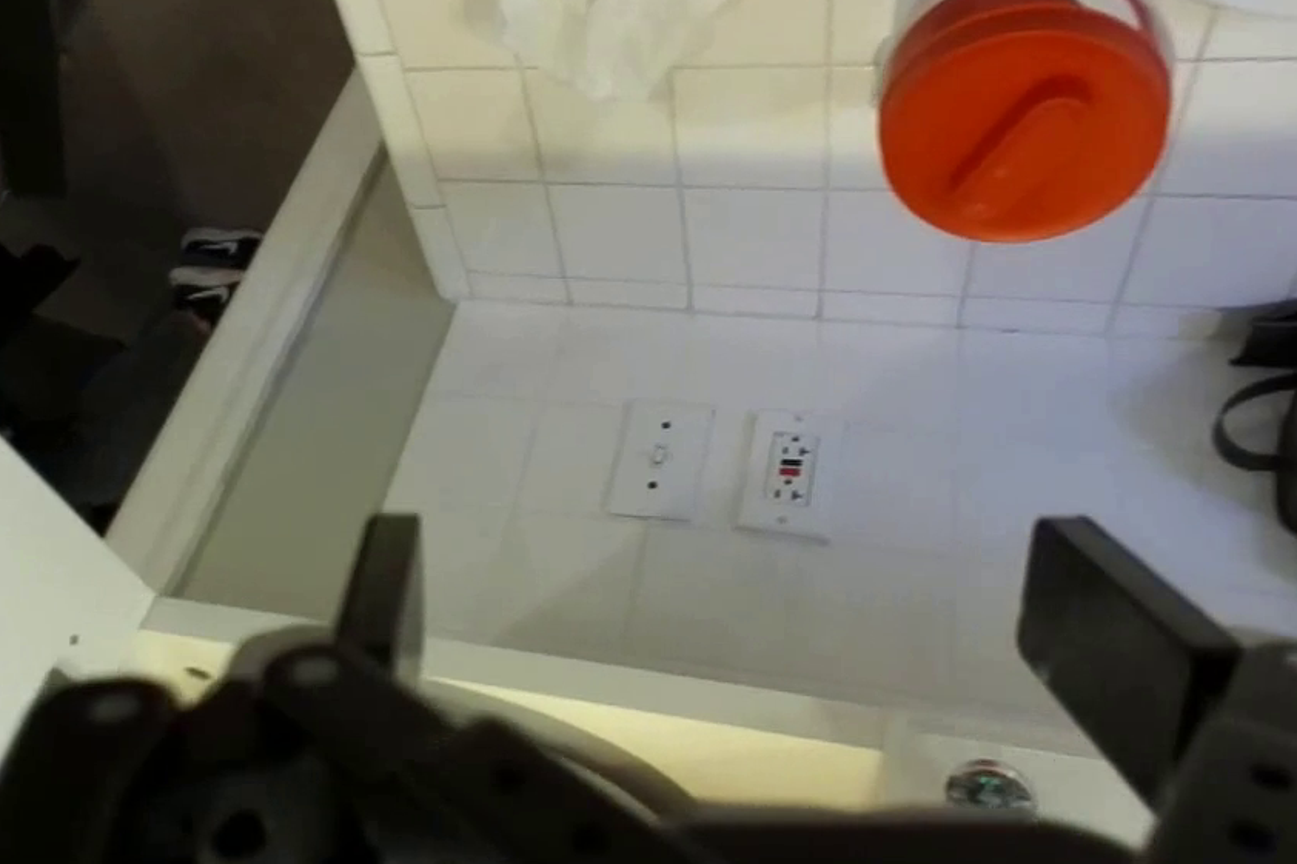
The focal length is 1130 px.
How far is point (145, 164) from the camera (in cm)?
248.2
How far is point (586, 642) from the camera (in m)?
0.849
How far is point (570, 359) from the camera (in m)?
1.025
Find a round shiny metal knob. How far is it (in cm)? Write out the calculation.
Location: (981, 786)
Opposite edges: (946, 779), (1031, 790)
Span in the image = sqrt((1031 - 946)^2 + (790 - 779)^2) = 86 px
Real span: about 3.0 cm
Distance from the camera = focal length * real span / span in the image = 1130 * 3.0 / 86 = 39.4 cm
